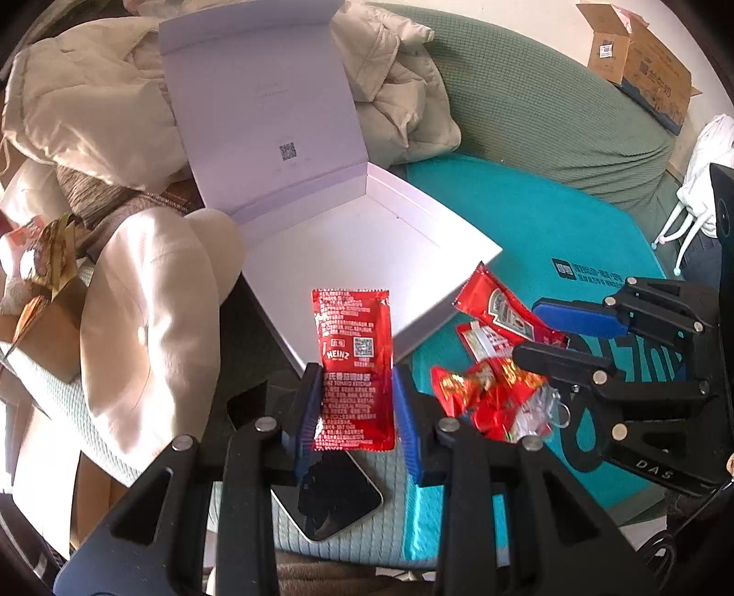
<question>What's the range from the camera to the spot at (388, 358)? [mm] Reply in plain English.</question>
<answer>Somewhere near 123mm.</answer>
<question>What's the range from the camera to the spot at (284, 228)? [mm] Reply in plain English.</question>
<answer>Somewhere near 346mm.</answer>
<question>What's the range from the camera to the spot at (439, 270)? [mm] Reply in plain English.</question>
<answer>Somewhere near 315mm.</answer>
